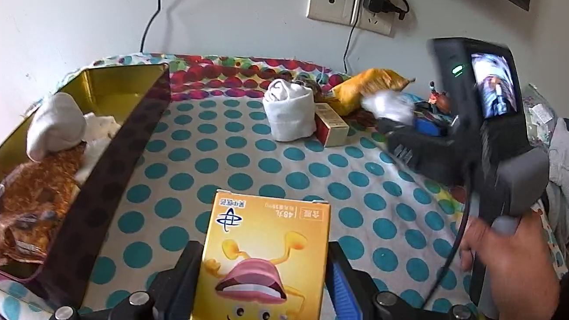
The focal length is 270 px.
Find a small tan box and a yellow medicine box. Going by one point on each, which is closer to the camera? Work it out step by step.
Small tan box: at (332, 129), depth ≈ 30.3 cm
Yellow medicine box: at (262, 284), depth ≈ 9.3 cm
Comparison: 9.3 < 30.3
Answer: yellow medicine box
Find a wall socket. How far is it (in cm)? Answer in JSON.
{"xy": [348, 8], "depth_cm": 41.1}
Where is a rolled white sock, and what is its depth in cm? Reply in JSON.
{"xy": [291, 116], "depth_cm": 29.7}
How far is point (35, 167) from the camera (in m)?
0.163
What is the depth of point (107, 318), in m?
0.064
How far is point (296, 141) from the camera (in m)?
0.322
